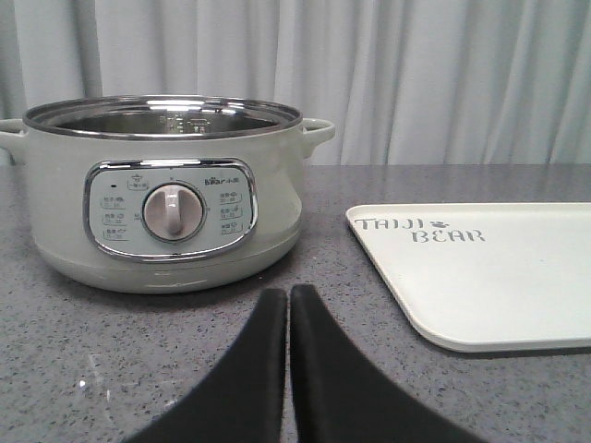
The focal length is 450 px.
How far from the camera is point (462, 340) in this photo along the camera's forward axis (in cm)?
30.6

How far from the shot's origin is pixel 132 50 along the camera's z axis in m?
0.700

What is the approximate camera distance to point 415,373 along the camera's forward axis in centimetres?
29.5

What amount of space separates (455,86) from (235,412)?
0.799m

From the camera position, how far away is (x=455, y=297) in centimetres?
37.4

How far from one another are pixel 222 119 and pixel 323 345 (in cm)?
45.6

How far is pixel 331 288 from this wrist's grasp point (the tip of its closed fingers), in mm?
278

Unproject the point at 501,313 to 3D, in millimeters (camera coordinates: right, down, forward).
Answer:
(167, 86, 355)

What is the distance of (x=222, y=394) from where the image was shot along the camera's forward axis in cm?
7.1

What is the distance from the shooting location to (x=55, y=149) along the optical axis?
322 mm

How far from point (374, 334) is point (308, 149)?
0.176 meters

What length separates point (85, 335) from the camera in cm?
32.1

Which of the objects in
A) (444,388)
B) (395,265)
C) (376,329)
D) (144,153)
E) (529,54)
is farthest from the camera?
(529,54)

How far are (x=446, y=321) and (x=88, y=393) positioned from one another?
24.6cm

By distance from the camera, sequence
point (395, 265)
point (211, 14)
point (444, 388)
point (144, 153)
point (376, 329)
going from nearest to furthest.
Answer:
point (444, 388) < point (144, 153) < point (376, 329) < point (395, 265) < point (211, 14)

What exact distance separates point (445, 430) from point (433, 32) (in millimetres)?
773

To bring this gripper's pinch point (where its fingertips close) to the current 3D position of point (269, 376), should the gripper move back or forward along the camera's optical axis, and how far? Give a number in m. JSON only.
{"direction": "back", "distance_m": 0.044}

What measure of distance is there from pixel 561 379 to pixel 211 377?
0.978 ft

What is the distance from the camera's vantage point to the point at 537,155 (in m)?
0.854

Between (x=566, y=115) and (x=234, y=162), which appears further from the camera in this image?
(x=566, y=115)

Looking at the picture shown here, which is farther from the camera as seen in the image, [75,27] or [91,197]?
[75,27]

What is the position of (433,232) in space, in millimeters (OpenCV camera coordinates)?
(164, 33, 506)

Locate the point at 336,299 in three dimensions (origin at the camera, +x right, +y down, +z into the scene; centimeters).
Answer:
(4.2, 8.0, 37.5)

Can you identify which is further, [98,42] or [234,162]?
[98,42]

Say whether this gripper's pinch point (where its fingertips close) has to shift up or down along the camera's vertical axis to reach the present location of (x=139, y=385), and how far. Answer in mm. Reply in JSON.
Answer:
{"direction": "down", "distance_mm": 81}

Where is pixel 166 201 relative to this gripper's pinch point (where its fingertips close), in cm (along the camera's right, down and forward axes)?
(-7.9, -3.0, 18.6)

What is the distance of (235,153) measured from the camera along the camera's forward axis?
0.330 meters
